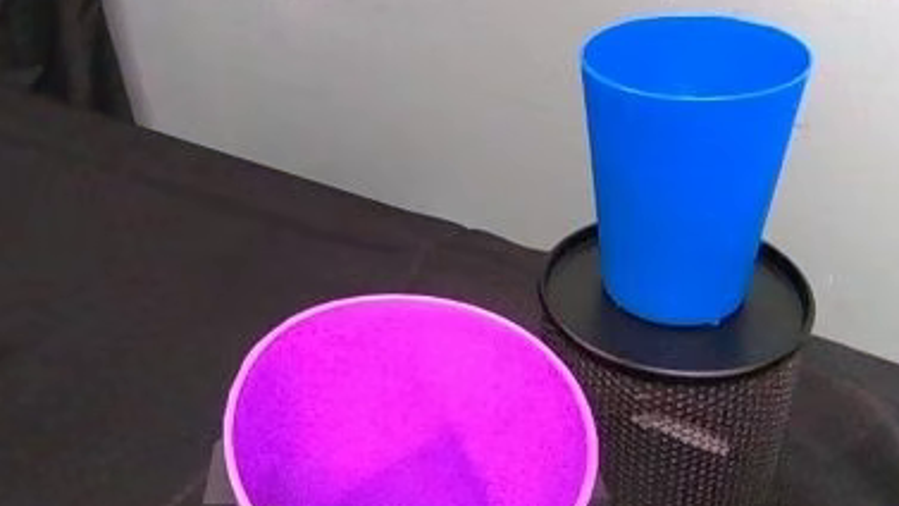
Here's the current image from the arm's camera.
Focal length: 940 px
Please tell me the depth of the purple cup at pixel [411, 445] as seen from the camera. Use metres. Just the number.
0.163

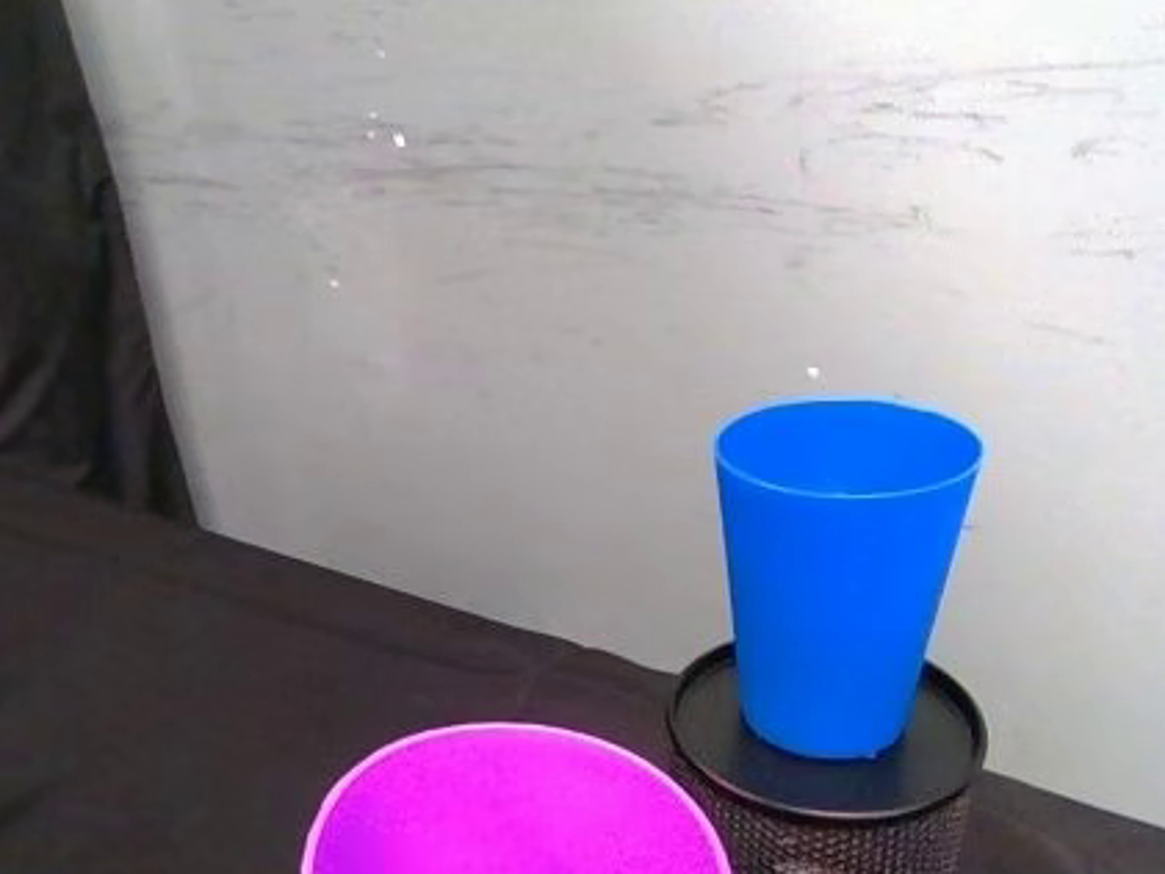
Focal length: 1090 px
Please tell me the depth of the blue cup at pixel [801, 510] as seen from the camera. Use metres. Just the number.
0.253

